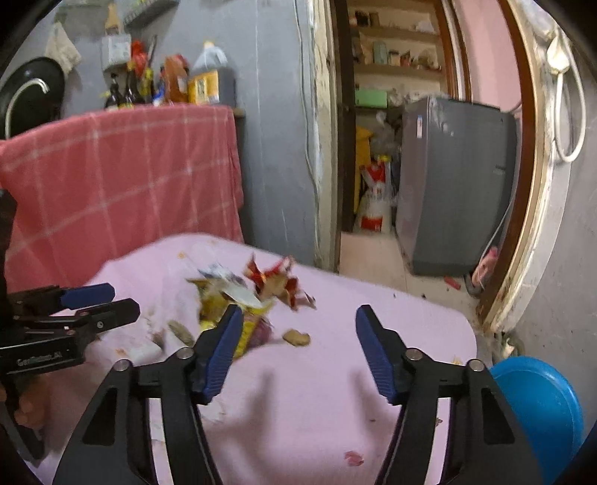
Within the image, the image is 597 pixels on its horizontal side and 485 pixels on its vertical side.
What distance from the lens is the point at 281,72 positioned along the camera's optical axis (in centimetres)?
49.2

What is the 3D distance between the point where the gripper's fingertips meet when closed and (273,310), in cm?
10.9

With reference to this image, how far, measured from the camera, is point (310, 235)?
70.4 cm

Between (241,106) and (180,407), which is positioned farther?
(241,106)

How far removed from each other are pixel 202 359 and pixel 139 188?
0.363 m

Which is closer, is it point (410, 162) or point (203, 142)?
point (203, 142)

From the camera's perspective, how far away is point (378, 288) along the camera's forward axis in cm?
26.4

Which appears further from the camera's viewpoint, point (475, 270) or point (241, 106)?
point (475, 270)

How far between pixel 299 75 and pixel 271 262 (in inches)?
20.30

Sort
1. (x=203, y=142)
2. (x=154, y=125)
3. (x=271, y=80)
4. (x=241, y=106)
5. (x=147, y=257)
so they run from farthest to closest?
(x=241, y=106) > (x=271, y=80) > (x=203, y=142) > (x=154, y=125) > (x=147, y=257)

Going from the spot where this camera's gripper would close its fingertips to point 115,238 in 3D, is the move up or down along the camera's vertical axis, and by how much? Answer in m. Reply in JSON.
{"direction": "up", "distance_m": 0.053}

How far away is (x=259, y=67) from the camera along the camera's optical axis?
1.627 ft

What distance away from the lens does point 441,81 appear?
3.884 ft

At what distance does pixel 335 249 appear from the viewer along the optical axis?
773 mm

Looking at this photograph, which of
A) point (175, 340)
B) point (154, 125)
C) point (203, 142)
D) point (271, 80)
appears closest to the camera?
point (175, 340)

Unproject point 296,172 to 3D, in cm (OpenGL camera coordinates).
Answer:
(0.0, 21.5, -62.5)

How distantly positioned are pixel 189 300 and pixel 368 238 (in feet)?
4.401

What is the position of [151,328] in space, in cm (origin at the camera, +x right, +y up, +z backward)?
(-14.2, -7.8, -18.3)

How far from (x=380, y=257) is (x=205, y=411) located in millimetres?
1229

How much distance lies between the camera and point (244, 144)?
0.622 metres

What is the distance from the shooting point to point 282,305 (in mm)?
239

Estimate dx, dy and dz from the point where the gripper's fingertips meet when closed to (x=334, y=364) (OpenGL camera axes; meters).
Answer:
(0.031, -0.059, -0.043)

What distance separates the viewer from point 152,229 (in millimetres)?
357

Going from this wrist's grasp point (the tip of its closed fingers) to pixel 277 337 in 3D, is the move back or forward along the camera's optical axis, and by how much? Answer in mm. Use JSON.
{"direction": "forward", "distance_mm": 71}

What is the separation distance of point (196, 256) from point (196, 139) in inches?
11.50

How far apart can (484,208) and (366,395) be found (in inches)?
41.91

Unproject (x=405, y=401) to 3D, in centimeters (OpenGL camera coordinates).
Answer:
(3.4, -4.8, -5.4)
